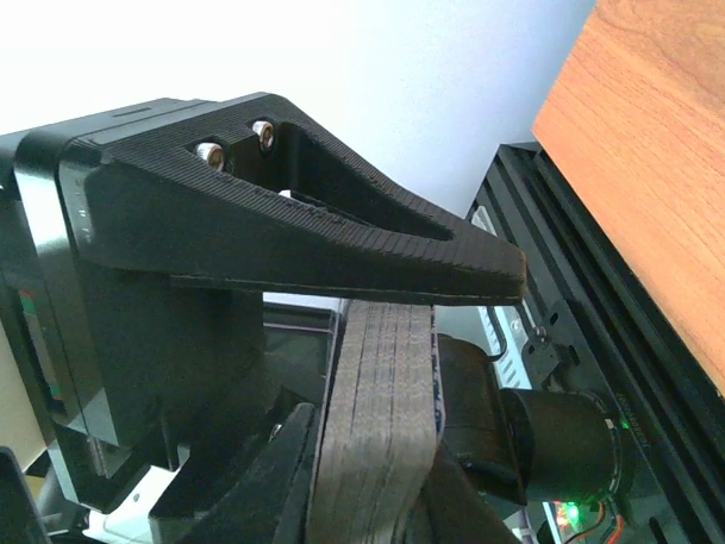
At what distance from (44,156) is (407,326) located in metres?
0.07

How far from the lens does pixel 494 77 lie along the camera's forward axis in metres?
0.43

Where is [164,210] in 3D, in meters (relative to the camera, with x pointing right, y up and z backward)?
(-0.032, 0.010, -0.076)

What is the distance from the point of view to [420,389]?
6.8 cm

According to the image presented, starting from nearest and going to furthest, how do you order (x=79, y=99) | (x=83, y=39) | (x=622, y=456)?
(x=622, y=456) < (x=83, y=39) < (x=79, y=99)

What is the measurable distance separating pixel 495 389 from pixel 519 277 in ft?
0.63

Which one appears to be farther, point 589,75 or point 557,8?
point 557,8

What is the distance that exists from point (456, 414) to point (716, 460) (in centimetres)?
12.7

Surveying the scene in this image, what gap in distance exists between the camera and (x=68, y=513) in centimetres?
28.4

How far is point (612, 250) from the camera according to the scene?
1.052 feet

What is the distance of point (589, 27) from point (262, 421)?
1.216 ft

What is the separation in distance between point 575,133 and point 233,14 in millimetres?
294

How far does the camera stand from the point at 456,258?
0.08 meters

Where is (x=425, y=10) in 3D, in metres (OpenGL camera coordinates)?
(0.054, 0.223, -0.392)

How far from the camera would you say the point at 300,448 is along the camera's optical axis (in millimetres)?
75

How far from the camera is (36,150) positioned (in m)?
0.08

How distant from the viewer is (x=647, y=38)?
0.950 ft

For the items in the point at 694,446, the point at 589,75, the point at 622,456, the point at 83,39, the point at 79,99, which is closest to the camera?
the point at 694,446

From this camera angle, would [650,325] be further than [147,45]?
No

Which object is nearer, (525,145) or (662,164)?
(662,164)

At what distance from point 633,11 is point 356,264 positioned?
33.5cm

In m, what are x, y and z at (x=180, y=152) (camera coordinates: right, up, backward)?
(-0.032, 0.021, -0.081)

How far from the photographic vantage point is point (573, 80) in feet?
1.18
